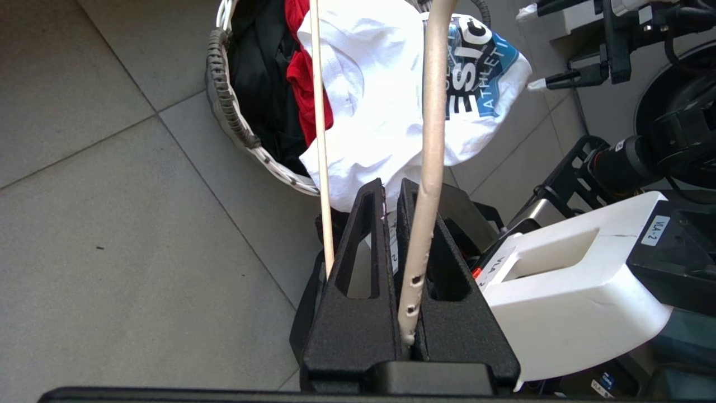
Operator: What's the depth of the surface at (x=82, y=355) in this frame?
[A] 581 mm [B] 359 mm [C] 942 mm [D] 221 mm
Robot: A
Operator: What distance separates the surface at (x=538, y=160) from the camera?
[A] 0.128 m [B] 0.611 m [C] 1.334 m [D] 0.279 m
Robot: C
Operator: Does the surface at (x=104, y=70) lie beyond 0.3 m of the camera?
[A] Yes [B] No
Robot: A
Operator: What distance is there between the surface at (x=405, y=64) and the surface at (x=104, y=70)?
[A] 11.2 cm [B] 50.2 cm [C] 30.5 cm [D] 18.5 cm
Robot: B
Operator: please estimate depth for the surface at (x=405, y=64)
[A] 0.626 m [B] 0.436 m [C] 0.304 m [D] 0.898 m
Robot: B
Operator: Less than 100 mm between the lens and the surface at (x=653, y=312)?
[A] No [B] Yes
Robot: A
